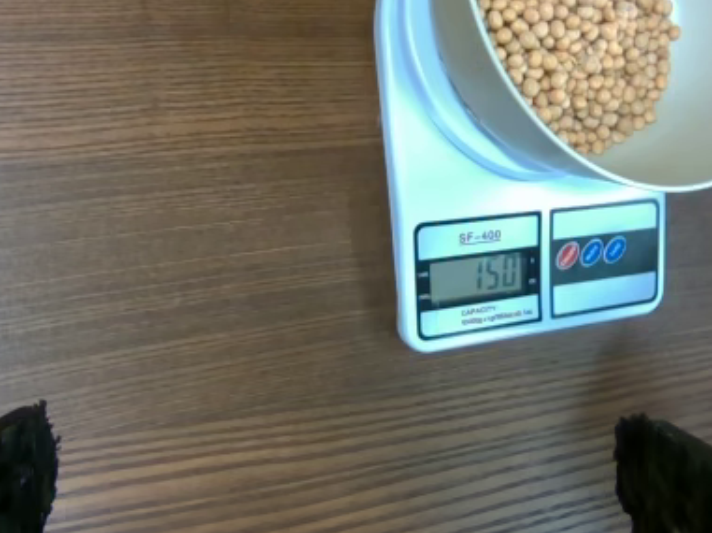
The straight-line distance between the gripper tips and the scale seen at (520, 273) is 0.217 meters.
